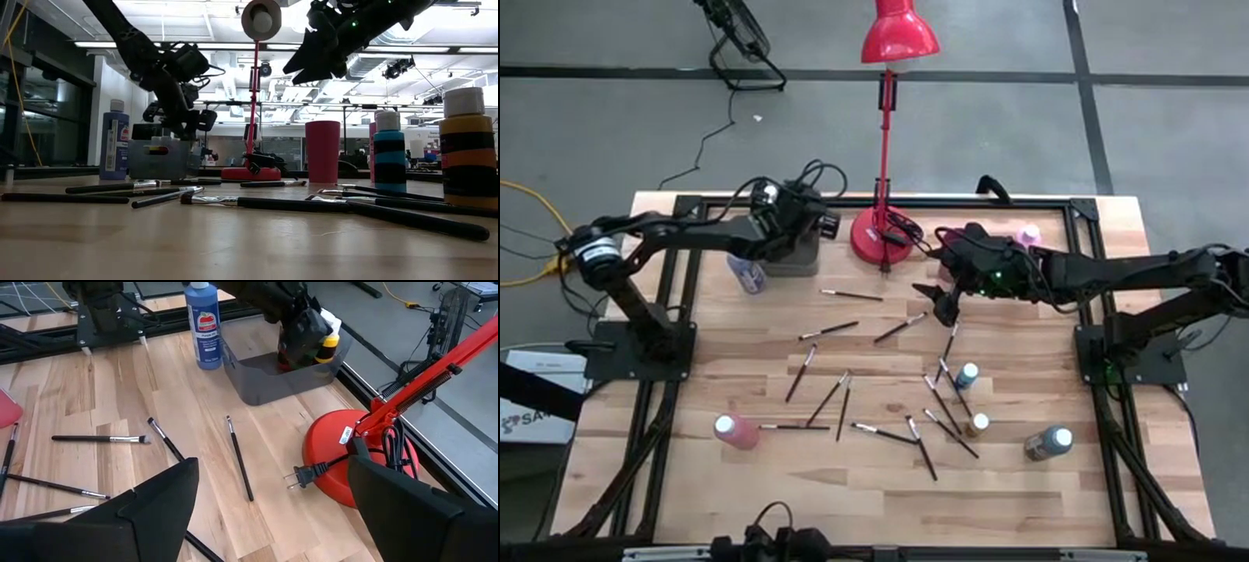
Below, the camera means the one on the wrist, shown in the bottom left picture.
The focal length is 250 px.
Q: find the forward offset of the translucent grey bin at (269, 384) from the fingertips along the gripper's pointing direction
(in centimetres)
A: 28.6 cm ahead.
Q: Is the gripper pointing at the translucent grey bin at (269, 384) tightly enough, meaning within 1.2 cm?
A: nope
